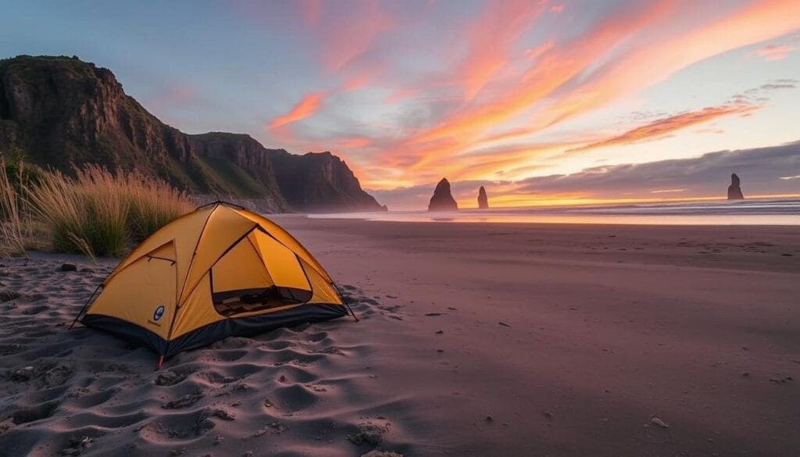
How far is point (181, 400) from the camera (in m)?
2.84
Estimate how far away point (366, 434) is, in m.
2.29
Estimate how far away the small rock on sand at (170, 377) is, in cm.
325.4
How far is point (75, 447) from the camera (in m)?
2.29
